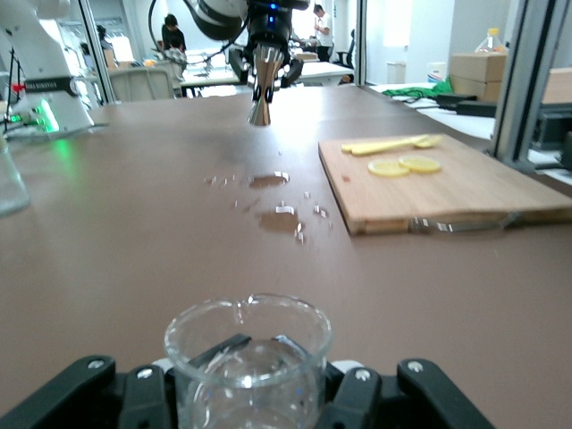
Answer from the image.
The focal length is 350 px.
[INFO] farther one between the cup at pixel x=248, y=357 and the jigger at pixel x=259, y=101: jigger
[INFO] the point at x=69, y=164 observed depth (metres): 0.68
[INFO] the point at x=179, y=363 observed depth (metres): 0.10
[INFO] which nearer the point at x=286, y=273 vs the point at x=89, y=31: point at x=286, y=273
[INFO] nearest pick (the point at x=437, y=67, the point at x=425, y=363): point at x=425, y=363
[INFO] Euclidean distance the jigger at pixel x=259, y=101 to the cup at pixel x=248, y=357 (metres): 0.49
